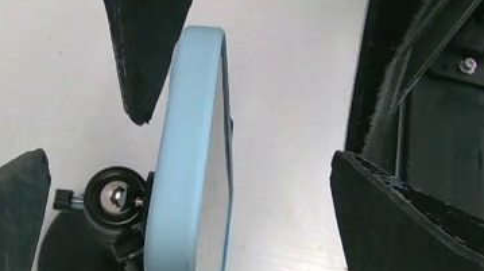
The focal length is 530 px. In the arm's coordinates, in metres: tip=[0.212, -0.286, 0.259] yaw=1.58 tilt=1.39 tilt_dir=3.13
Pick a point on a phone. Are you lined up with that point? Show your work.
Phone: at (186, 242)
Spot straight below the gripper: (188, 163)
Offset right in the picture ≈ -0.002 m
Offset up in the picture ≈ -0.026 m
Picture right, in the arm's axes = (cos(yaw), sin(yaw)) = (cos(1.58), sin(1.58)) = (-0.009, 1.000)
Picture up, in the arm's axes = (-sin(yaw), cos(yaw)) = (-1.000, -0.009)
Move = offset right × picture right + offset up × picture up = -0.002 × (-0.009, 1.000) + (-0.026) × (-1.000, -0.009) = (0.026, -0.002) m
Target = tip + move = (0.212, -0.286) + (0.026, -0.002) = (0.238, -0.288) m
Distance to move = √(0.026² + (-0.002)²) = 0.026 m
Lined up (within 0.02 m)? 0.026 ≥ 0.02, so no
